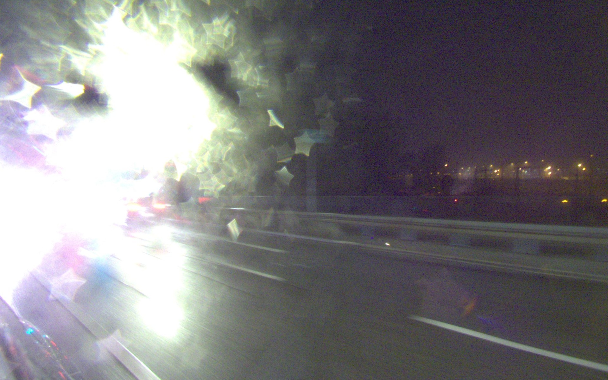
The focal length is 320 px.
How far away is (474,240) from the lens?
8053mm

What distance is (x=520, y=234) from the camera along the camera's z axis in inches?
258

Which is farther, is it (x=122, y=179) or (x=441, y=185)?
(x=441, y=185)

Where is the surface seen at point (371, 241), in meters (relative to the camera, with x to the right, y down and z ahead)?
(2.01, 1.41, 8.79)

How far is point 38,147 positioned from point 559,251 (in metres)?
80.4

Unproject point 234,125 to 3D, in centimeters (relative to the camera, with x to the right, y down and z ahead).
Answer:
(-649, -609, 3143)

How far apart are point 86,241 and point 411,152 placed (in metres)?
51.0

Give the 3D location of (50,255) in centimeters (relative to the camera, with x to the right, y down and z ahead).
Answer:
(-630, 163, 798)

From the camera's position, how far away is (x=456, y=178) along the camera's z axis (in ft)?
197

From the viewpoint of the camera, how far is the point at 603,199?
25.7 ft

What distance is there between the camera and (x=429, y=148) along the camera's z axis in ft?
239

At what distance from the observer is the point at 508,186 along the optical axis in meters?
36.4

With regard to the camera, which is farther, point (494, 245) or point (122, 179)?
point (122, 179)

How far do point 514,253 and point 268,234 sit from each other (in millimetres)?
7451

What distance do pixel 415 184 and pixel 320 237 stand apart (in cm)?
6600

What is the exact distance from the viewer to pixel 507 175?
35.7 meters

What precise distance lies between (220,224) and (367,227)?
7475 mm

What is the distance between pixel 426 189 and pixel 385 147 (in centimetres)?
2529

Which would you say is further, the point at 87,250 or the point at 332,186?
the point at 332,186

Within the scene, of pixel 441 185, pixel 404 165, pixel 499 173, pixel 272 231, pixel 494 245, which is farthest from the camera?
pixel 441 185

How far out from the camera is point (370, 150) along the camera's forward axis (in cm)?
2387

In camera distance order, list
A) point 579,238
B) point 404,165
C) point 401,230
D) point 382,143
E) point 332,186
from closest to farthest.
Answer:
1. point 579,238
2. point 401,230
3. point 332,186
4. point 404,165
5. point 382,143

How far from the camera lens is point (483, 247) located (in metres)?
7.21
